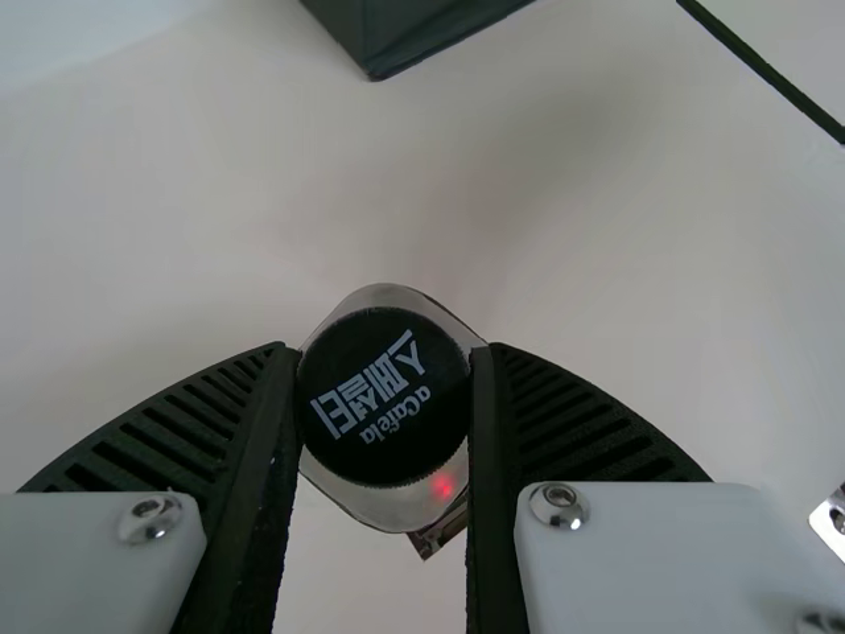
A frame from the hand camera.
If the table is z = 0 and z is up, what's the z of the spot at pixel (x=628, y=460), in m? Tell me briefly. Measured up from the table, the spot at pixel (x=628, y=460) is at 0.234 metres.
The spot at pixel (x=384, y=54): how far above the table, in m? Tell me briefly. The spot at pixel (x=384, y=54) is 0.017 metres above the table.
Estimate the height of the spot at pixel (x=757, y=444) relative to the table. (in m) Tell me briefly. Measured up from the table, the spot at pixel (x=757, y=444) is at 0.000 metres.
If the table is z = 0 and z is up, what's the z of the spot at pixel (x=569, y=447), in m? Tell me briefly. Relative to the table, the height of the spot at pixel (x=569, y=447) is 0.231 metres.
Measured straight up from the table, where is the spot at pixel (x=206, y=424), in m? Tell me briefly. The spot at pixel (x=206, y=424) is 0.220 metres above the table.
